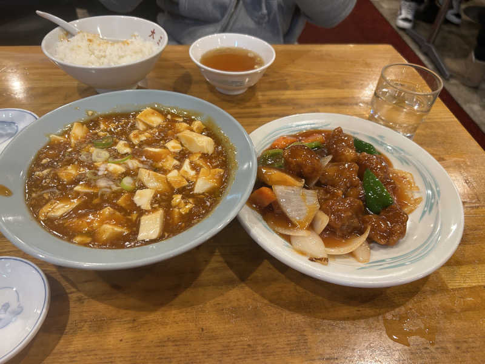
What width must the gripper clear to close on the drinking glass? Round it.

7 centimeters

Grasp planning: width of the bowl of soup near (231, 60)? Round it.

11 centimeters

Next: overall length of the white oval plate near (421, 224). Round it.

19 centimeters

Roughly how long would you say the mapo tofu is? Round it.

18 centimeters

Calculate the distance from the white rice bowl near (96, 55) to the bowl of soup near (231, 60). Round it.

17 centimeters

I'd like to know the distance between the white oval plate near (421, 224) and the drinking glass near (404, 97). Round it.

17 centimeters

